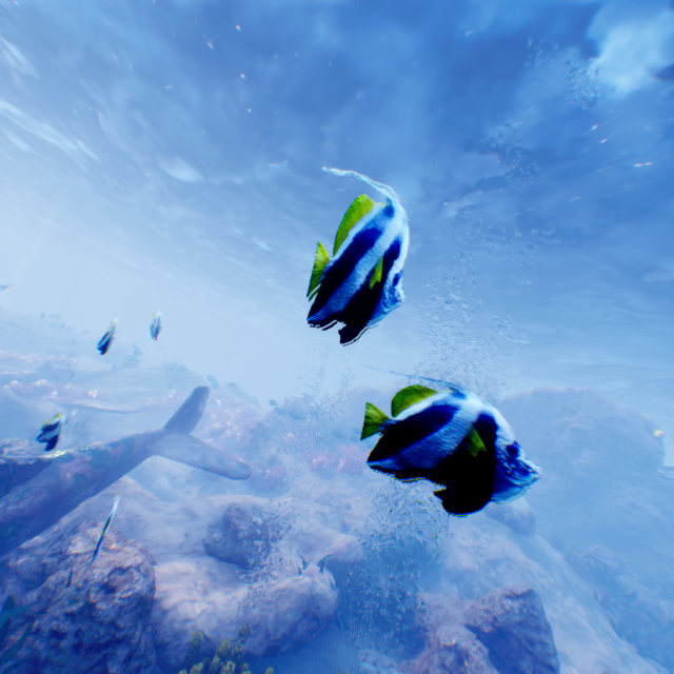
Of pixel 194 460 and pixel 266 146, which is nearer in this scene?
pixel 194 460

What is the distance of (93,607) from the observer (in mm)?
4078

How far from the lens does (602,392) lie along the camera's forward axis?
28.4m

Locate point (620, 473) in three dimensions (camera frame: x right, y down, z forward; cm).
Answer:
(1474, 708, 1750)

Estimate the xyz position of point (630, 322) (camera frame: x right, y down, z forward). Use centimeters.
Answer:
(1414, -69, 1625)

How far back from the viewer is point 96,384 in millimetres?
20609

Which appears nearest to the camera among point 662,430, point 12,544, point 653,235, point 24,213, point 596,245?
point 12,544

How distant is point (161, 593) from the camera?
17.6ft

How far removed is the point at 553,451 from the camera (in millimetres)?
18828

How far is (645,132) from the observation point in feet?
25.9

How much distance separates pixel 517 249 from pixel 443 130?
6.39 m

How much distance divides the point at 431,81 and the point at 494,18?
184cm

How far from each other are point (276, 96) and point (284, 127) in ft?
3.97

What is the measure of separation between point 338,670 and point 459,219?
13.7m

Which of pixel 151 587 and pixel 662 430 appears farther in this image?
pixel 662 430

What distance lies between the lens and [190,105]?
12328 millimetres

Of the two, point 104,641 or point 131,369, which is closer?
point 104,641

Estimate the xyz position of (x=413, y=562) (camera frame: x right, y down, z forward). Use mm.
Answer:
(2236, 6614, 9867)

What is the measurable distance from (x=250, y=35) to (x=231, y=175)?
293 inches

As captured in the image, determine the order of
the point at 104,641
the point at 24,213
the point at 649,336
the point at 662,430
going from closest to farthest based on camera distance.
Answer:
1. the point at 104,641
2. the point at 649,336
3. the point at 662,430
4. the point at 24,213

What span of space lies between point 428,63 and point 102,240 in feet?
139

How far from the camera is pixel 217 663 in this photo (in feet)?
15.0

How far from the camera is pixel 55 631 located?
3.88 metres
